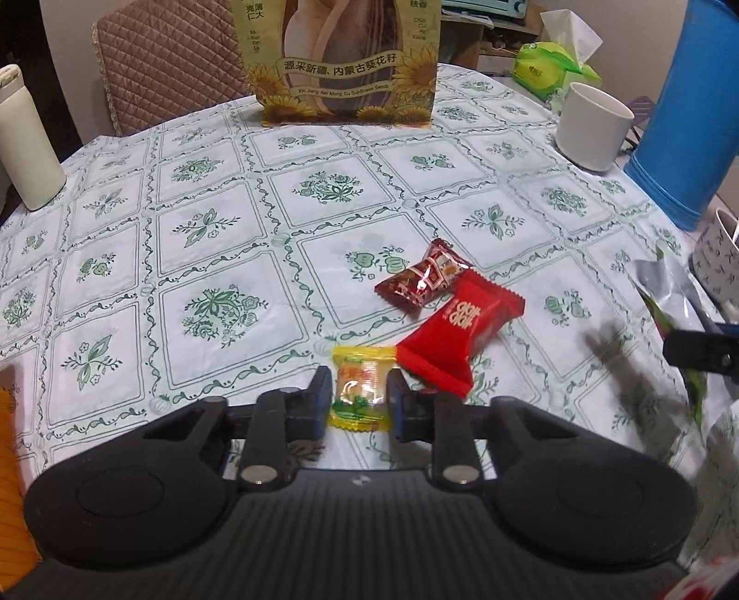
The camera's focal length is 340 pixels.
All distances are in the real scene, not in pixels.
<question>distance between the point at x=389, y=29 and the point at x=598, y=201? No need to be exact.</question>
<answer>Taking depth into account, the point at x=389, y=29 and the point at x=598, y=201 are 26 centimeters apart.</answer>
<question>Give the depth of the point at x=598, y=201 relative to the camera. No need to be exact.</question>
<answer>The depth at the point at x=598, y=201 is 28 centimeters.</answer>
<question>For the point at x=399, y=261 and the point at x=209, y=143, whose distance to the camera is larger?</question>
<answer>In terms of distance to the camera, between the point at x=399, y=261 and the point at x=209, y=143 the larger belongs to the point at x=209, y=143.</answer>
<question>How far from the camera would you say the point at x=645, y=351 is? No need to be exact.</question>
<answer>The distance between the lens and the point at x=645, y=351 is 18 centimeters.</answer>
<question>What's the distance to the point at x=378, y=170 from the camera position? No need to be exact.</question>
<answer>In this image, the depth of the point at x=378, y=170 is roughly 28 centimeters.</answer>
